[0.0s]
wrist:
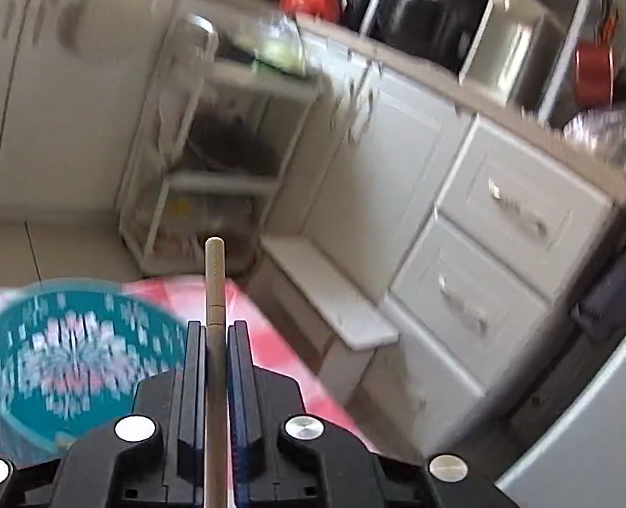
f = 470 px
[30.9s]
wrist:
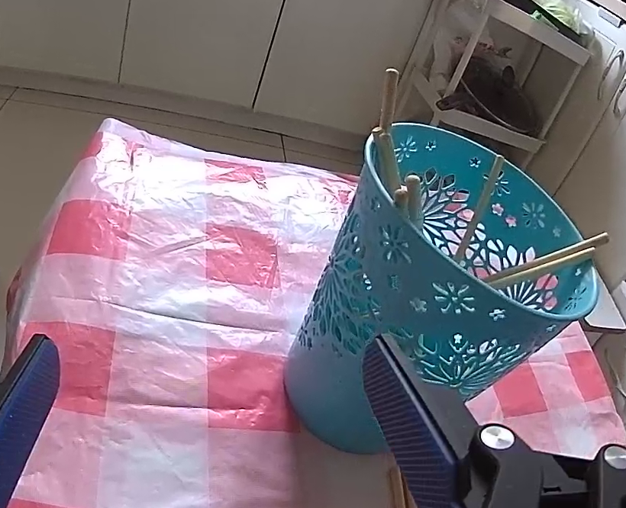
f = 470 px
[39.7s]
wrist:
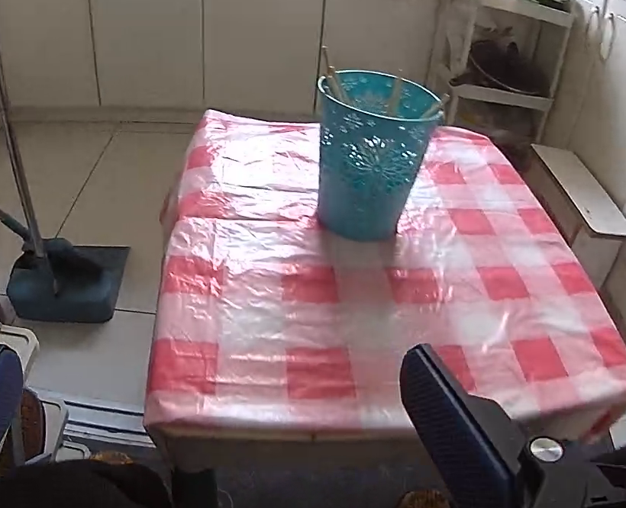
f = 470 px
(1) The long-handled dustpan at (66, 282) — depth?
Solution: 851 mm
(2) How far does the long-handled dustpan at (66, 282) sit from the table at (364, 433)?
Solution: 737 mm
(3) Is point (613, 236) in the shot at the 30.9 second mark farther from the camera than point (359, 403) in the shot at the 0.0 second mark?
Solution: no
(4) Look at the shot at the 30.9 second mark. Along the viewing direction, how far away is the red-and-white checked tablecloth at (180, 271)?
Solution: 311 mm
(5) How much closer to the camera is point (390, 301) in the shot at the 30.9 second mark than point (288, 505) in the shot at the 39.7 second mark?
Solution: 494 mm
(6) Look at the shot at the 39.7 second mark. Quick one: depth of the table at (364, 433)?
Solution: 351 mm
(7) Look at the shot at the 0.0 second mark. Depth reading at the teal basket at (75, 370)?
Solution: 275 mm
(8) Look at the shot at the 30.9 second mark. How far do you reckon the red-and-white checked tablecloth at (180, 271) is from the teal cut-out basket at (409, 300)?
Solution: 182 mm
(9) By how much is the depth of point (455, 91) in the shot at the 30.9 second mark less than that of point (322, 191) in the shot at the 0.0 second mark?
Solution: 167 mm
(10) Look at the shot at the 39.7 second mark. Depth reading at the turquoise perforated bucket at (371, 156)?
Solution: 453 mm
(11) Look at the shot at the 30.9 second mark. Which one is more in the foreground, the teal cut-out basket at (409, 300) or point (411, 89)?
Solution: the teal cut-out basket at (409, 300)
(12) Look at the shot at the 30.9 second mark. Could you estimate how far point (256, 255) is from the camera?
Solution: 351 mm
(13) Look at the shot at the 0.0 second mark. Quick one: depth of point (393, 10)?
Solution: 1265 mm
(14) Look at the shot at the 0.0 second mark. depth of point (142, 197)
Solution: 1206 mm
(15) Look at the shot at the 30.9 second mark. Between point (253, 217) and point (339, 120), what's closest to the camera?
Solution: point (253, 217)
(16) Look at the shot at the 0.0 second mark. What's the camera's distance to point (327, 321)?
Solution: 964 mm
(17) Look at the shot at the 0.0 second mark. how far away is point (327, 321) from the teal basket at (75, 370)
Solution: 715 mm
